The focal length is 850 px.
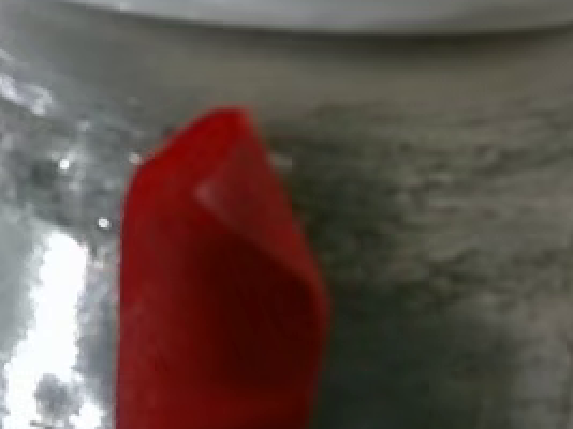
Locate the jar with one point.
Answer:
[295, 222]

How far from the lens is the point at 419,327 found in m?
0.055

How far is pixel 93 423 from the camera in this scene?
0.178 ft

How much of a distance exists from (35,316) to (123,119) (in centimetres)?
1.4

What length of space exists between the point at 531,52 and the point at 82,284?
0.033 meters

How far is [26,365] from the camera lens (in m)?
0.055

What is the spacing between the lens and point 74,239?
54 mm

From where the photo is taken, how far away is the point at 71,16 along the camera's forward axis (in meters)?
0.056

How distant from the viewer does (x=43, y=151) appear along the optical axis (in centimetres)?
5.4

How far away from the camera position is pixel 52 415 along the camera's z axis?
0.181 feet

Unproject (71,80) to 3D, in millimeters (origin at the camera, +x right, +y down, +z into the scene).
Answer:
(-14, -9, 54)

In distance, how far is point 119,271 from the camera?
0.175 ft

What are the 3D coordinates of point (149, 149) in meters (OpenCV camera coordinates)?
(-0.009, -0.004, 0.053)
